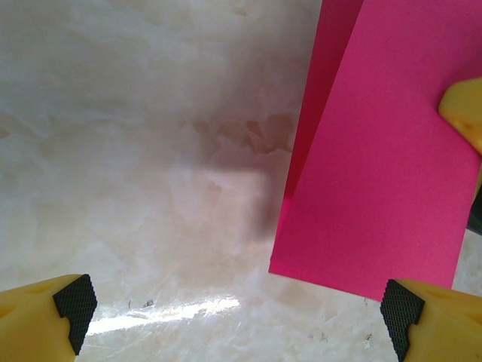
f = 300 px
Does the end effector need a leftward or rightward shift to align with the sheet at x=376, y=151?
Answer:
right
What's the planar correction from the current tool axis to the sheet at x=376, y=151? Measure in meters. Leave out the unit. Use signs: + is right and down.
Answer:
[0.062, -0.027]
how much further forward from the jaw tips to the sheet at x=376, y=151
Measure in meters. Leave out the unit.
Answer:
0.057
